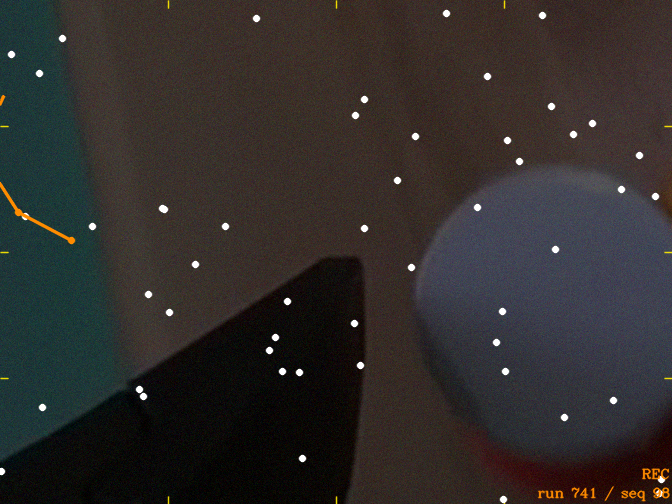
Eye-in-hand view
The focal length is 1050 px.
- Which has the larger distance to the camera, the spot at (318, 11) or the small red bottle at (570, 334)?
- the spot at (318, 11)
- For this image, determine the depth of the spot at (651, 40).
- 200 mm
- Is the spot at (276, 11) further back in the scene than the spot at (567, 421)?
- yes
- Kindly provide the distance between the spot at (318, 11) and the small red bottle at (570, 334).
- 146 mm
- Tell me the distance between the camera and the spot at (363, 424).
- 198 mm
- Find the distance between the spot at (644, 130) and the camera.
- 196 mm
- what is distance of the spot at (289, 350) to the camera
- 85 mm
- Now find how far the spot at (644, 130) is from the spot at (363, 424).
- 77 mm
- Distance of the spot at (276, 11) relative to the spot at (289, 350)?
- 154 mm
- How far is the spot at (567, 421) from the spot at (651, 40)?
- 129 mm
